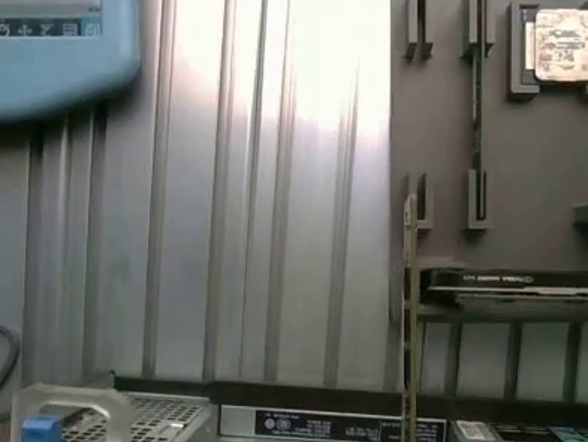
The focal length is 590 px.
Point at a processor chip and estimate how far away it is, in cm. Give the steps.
Location: (567, 51)
Edges: (565, 9), (565, 81)
Size in the image = 81 - 9 = 72 px
Physical size ≈ 4.4 cm
Distance = focal length * physical size / size in the image = 590 * 4.4 / 72 = 36.1 cm
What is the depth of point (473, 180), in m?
0.36
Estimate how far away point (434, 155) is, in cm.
37.2
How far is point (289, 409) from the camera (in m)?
0.37
